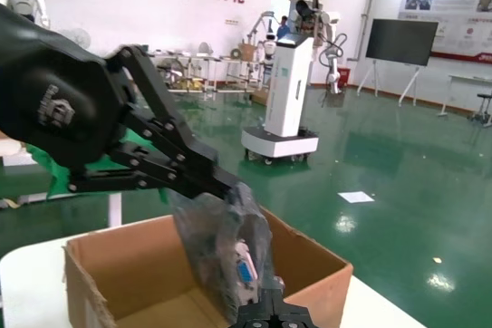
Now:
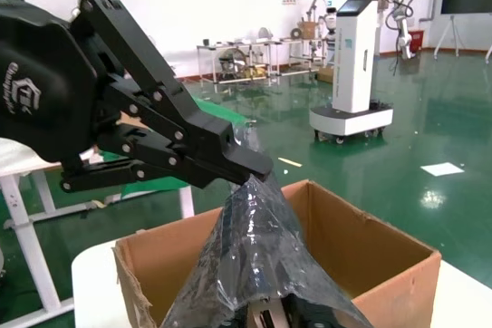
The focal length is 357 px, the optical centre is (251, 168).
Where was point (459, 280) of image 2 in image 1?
[364, 291]
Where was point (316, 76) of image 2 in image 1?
[251, 97]
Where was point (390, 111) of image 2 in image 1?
[316, 139]
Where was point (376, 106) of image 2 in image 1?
[304, 133]
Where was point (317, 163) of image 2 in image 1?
[245, 181]
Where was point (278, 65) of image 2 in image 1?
[215, 81]
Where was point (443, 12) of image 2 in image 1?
[367, 55]
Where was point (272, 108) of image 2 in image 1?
[205, 122]
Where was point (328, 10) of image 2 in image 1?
[267, 36]
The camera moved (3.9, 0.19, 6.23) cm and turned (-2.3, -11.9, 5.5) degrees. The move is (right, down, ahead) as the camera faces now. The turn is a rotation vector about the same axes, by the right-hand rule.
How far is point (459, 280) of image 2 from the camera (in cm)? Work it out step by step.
Match in image 1: (364, 291)
Lens distortion: small
With the camera's turn undone = (364, 291) rotated by (2.3, 11.9, -5.5) degrees = (463, 270)
Disparity in y = 270 - 280 = -10 px
Pixels from centre = 270 - 168 = 102 px
Depth = (focal length * move down - pixels from centre * move ahead) / disparity = (357 * 0.19 - 102 * 6.23) / (-10) = (67.83 - 635.46) / (-10) = -567.63 / (-10) = 56.8 cm
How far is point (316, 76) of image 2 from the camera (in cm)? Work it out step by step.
Match in image 1: (251, 97)
Lens distortion: small
With the camera's turn undone = (251, 97) rotated by (2.3, 11.9, -5.5) degrees = (319, 77)
Disparity in x = 319 - 316 = 3 px, too small to triangulate
Depth by eye ~ 584.0 cm
